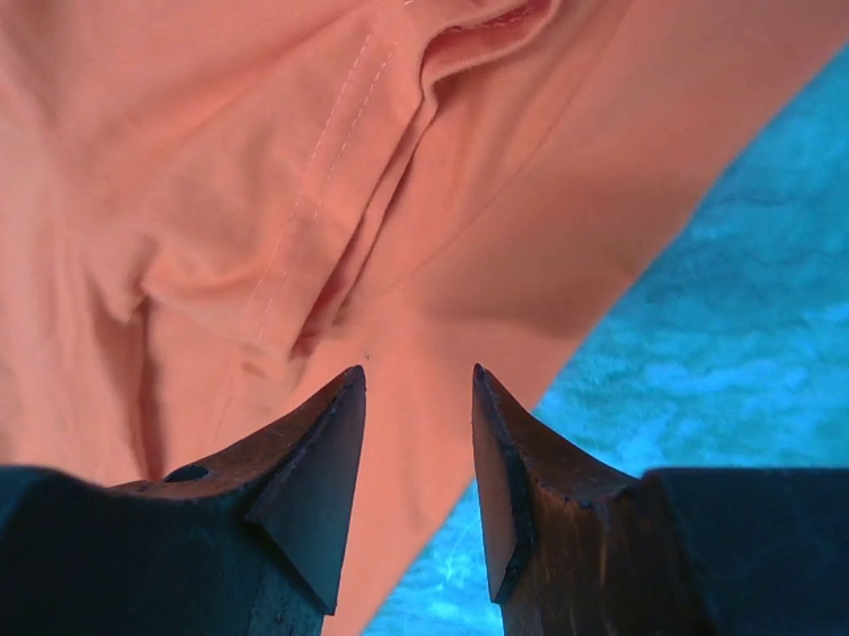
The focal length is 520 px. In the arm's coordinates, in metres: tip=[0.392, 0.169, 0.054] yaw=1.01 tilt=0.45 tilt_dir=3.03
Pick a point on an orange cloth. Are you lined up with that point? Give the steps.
Orange cloth: pixel (263, 195)
Spot straight below the gripper: (441, 323)
Error right in the picture ≈ -0.051 m
Error up in the picture ≈ 0.046 m
Picture right, in the arm's axes = (cos(yaw), sin(yaw)) = (cos(1.01), sin(1.01)) = (0.532, 0.847)
Picture up, in the arm's axes = (-sin(yaw), cos(yaw)) = (-0.847, 0.532)
Move = error right × picture right + error up × picture up = -0.051 × (0.532, 0.847) + 0.046 × (-0.847, 0.532) = (-0.066, -0.019) m
New position = tip + move = (0.392, 0.169) + (-0.066, -0.019) = (0.326, 0.150) m
Distance to move = √((-0.066)² + (-0.019)²) = 0.069 m
Lined up (within 0.02 m)? 0.069 ≥ 0.02, so no
